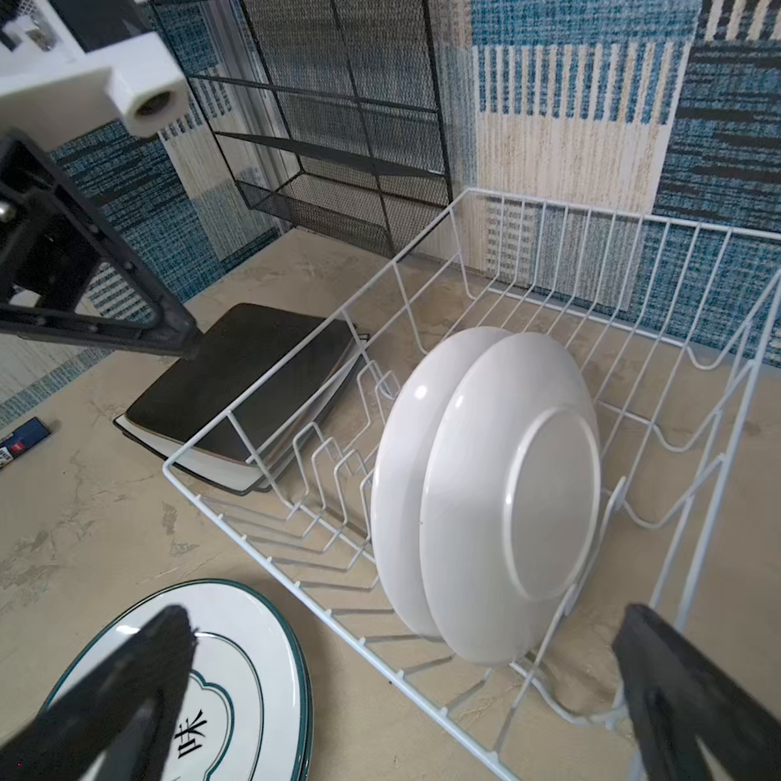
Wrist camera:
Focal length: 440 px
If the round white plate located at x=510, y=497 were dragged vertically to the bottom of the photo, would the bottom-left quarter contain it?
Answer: no
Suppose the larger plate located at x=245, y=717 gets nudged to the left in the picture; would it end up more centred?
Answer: no
